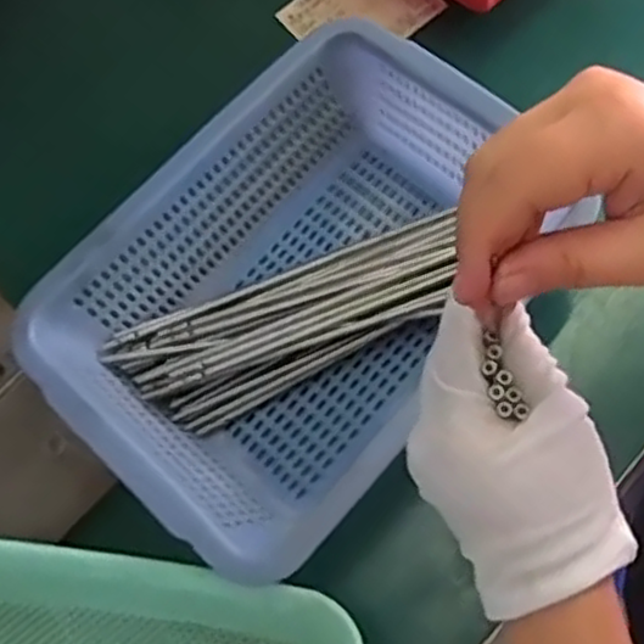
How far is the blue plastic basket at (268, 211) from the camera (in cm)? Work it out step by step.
Opposite edges: (116, 478), (497, 97)
Real size ≈ 35.0 cm
Size in pixels = √((497 − 116)² + (478 − 97)²) = 539 px
Focal length ≈ 820 px
Depth = focal length × real size ÷ size in pixels = 820 × 35.0 ÷ 539 = 53.2 cm
